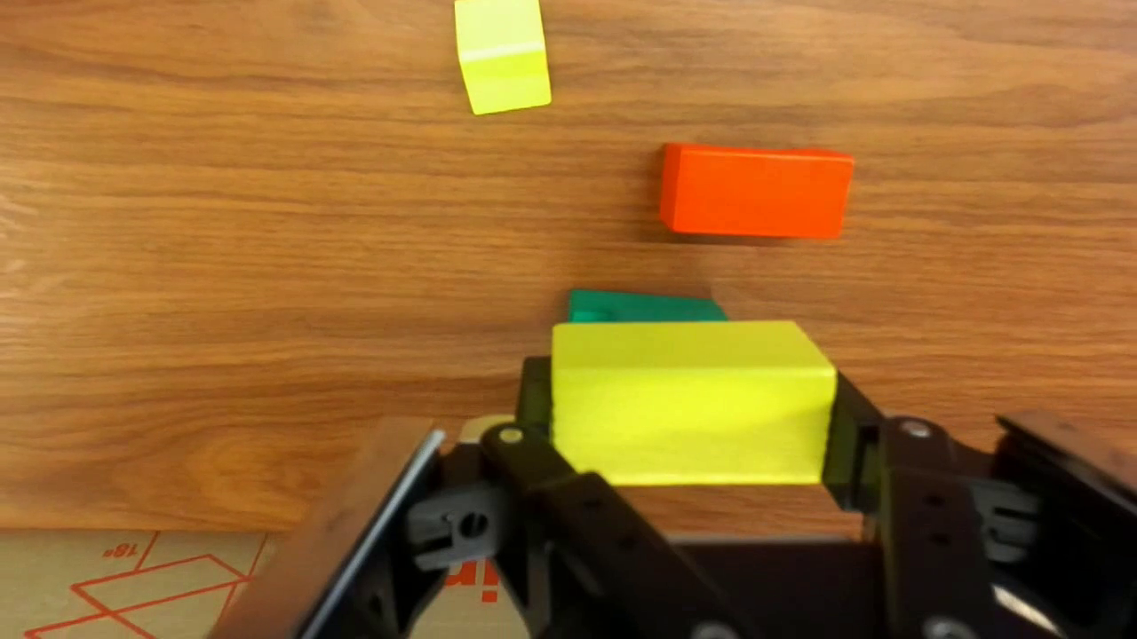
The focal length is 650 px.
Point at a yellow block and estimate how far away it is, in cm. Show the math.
Location: (693, 400)
Edges: (553, 404), (831, 401)
Size in the image = √((831 − 553)² + (404 − 401)²) = 278 px
Real size ≈ 6.1 cm
Distance = focal length × real size / size in the image = 650 × 6.1 / 278 = 14.3 cm
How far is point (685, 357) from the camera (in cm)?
14.5
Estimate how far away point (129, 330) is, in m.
0.264
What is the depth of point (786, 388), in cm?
14.1
